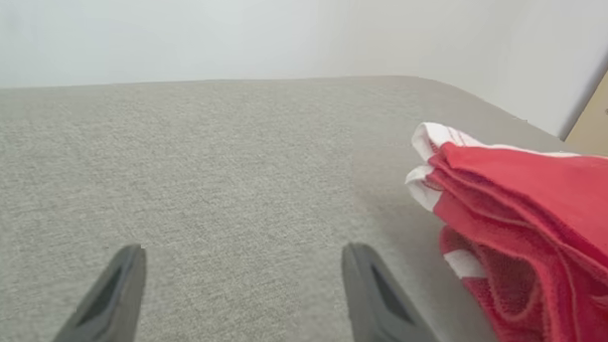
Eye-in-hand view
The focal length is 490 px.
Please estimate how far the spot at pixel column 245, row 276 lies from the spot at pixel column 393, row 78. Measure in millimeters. 426
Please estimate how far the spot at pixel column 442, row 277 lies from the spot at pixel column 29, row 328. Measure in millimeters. 183
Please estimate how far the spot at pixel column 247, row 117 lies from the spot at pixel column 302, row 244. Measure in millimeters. 148
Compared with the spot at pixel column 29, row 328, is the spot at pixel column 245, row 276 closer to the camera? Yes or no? no
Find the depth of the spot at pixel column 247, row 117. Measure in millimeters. 349
